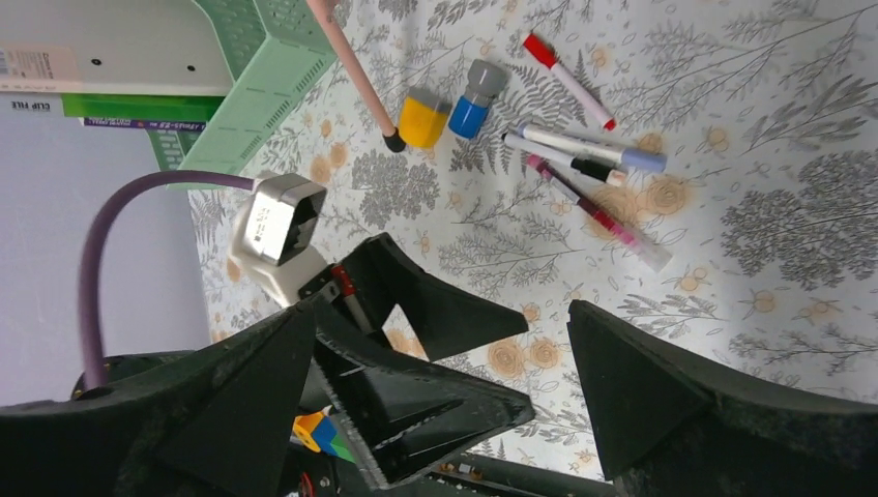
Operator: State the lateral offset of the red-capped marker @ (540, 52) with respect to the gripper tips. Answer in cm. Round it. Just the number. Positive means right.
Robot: 8
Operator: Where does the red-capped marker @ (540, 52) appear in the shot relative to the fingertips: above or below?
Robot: above
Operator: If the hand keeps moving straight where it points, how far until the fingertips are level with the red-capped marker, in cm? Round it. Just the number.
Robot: 28
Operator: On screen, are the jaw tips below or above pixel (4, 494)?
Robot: above
